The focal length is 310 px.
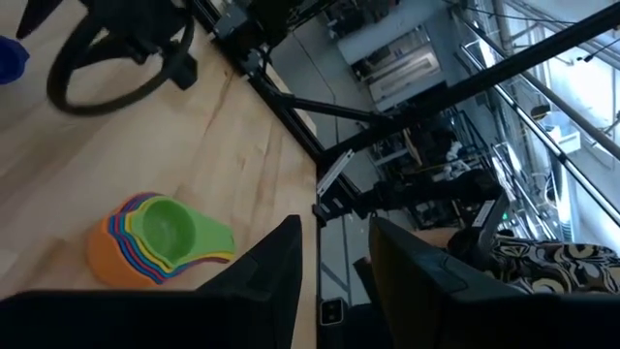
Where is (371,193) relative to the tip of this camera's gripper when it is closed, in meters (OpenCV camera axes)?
(0.180, 0.032, 0.901)

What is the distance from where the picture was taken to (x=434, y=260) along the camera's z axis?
0.072 meters

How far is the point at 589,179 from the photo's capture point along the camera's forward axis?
12.238 feet

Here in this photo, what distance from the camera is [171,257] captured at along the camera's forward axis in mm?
277

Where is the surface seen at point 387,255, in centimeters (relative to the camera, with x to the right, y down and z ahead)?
(2.1, 2.2, 8.8)

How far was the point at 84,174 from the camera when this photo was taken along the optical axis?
0.306 m

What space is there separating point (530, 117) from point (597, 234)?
176.9 centimetres

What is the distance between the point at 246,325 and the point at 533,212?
5715 millimetres

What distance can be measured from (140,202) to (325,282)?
457 mm

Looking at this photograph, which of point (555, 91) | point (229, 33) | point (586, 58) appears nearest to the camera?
point (229, 33)

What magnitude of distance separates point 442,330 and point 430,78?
5.930 metres

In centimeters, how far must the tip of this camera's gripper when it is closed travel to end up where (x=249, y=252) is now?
4.2

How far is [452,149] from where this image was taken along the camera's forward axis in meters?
4.923

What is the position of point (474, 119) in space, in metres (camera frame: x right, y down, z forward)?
(2.578, -0.921, 4.965)

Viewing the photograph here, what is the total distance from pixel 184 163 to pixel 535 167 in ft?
18.040

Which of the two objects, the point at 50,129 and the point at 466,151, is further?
the point at 466,151

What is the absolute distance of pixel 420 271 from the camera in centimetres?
6.8

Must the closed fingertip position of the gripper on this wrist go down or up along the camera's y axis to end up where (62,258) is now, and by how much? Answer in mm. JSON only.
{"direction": "down", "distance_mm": 49}

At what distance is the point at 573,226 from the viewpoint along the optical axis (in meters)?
4.291

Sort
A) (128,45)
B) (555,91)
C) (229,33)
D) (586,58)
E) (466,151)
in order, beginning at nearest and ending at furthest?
1. (128,45)
2. (229,33)
3. (586,58)
4. (555,91)
5. (466,151)

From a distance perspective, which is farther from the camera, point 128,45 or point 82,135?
point 82,135

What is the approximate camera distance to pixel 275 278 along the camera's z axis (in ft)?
0.205

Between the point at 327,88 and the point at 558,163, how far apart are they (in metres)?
3.457

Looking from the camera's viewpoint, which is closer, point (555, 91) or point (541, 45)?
point (541, 45)

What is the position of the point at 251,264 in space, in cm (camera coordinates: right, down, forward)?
(-1.3, 1.9, 6.9)

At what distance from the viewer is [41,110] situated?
0.294 m

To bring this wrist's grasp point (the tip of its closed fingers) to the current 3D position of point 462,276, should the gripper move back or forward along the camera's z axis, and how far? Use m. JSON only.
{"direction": "back", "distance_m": 0.045}
